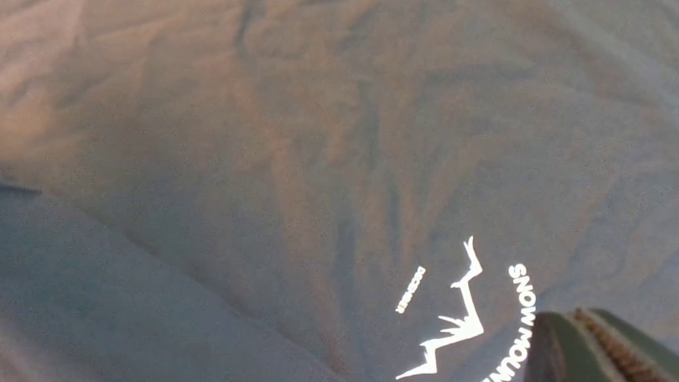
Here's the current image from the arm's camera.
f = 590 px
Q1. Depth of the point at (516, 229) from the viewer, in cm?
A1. 34.3 centimetres.

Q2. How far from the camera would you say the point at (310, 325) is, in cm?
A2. 32.7 centimetres.

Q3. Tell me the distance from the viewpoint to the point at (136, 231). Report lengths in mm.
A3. 340 millimetres.

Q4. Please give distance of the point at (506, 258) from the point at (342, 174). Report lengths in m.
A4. 0.107 metres.

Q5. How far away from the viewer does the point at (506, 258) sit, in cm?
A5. 33.8 centimetres.

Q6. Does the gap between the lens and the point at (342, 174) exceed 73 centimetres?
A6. No.

